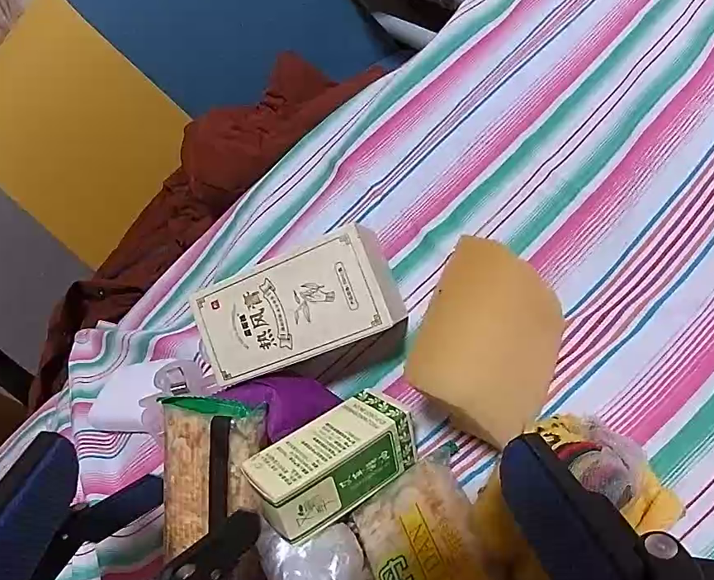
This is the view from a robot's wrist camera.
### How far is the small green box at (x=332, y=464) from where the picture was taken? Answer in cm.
Close to 19.3 centimetres.

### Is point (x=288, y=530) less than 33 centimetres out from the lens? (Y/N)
Y

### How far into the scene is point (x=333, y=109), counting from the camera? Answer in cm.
I'd say 42.6 centimetres.

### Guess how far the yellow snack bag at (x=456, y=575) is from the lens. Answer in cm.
That's 16.1 centimetres.

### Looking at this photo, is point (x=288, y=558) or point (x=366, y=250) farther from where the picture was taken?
Farther: point (x=366, y=250)

